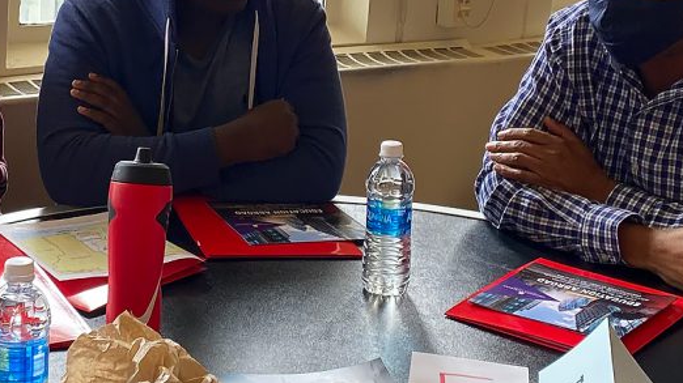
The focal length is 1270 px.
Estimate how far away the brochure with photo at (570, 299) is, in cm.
170.2
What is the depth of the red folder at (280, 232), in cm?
183.0
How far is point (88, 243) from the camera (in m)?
1.794
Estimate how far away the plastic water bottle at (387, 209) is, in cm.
174.0
